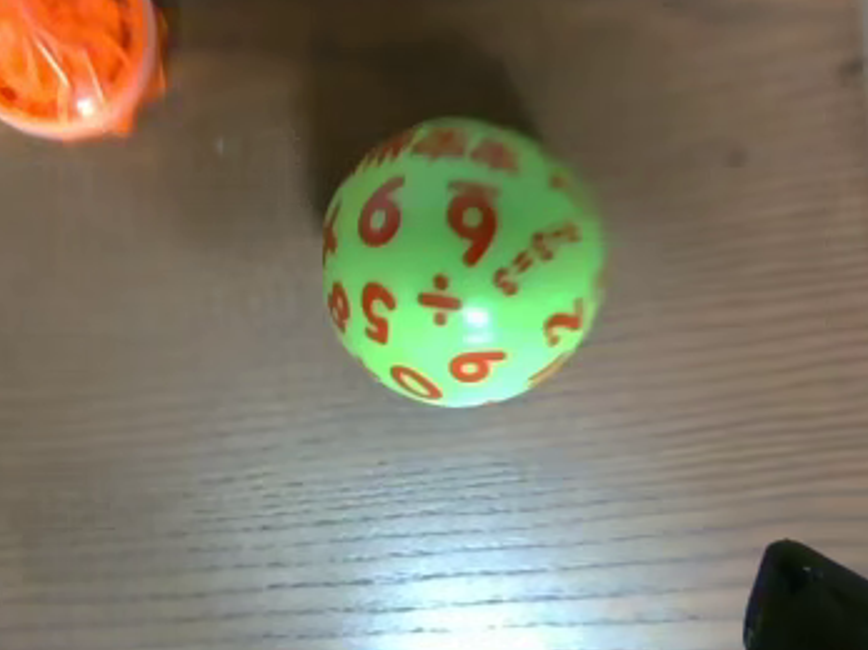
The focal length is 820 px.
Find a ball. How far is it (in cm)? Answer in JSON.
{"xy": [461, 238], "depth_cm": 16.1}
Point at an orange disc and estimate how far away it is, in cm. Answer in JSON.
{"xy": [56, 18], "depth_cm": 20.3}
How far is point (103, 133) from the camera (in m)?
0.22
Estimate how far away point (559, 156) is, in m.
0.22
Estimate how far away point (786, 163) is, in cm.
22.1
